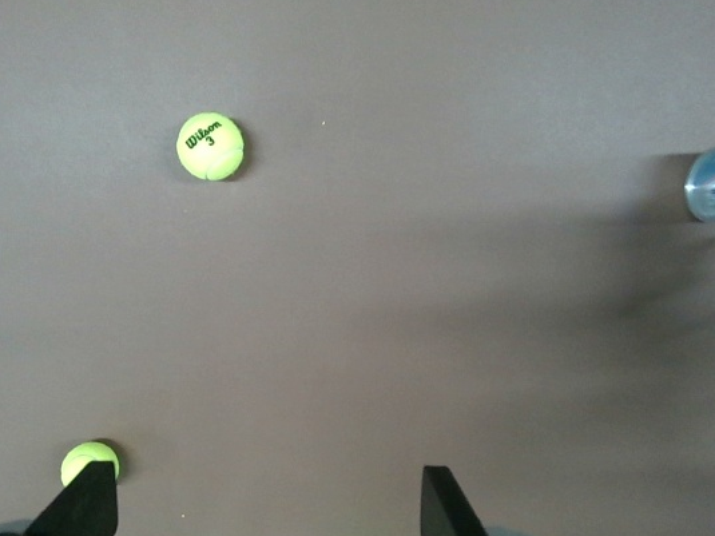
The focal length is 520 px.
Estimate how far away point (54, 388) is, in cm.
64.9
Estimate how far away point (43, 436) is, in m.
0.67
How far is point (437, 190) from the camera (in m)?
0.58
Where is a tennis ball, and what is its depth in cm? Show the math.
Location: (210, 145)
Endpoints: (210, 112), (210, 179)
Apparent size = 179 - 112 = 67 px
Real size ≈ 6.6 cm
Depth = focal length · real size / apparent size = 520 · 6.6 / 67 = 51.2 cm
